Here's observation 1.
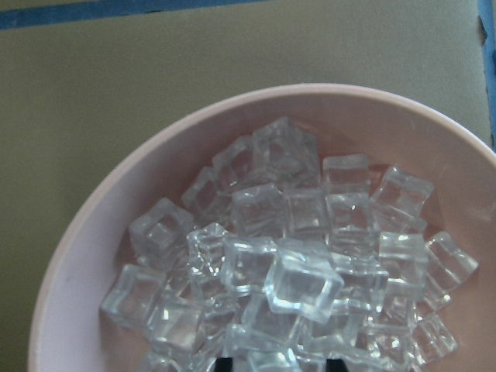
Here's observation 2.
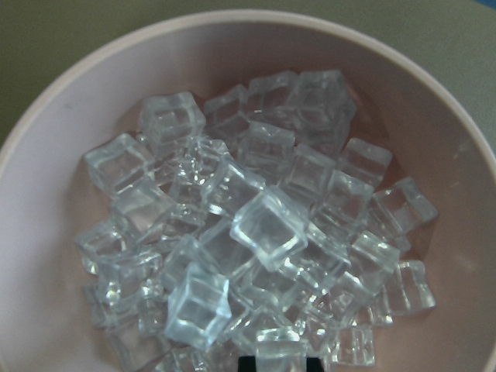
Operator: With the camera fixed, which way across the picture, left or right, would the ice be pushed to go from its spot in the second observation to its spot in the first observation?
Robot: right
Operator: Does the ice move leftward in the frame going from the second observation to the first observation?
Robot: no
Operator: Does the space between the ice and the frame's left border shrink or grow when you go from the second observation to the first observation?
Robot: grow
